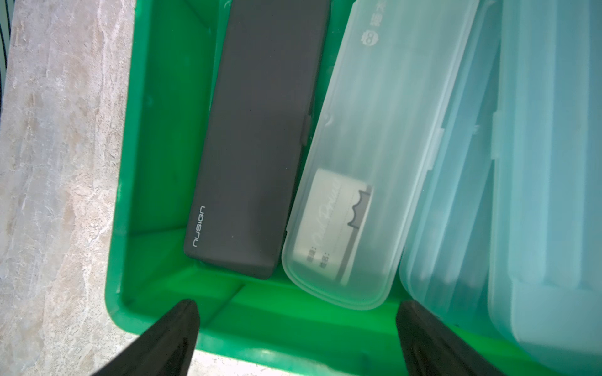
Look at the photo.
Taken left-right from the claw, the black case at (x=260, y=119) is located 2.6 cm left.
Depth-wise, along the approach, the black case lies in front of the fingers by 8.6 cm.
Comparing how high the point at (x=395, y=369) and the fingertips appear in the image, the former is lower.
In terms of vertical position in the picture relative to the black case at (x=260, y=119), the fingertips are further down.
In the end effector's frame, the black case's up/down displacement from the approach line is 6.3 cm up.
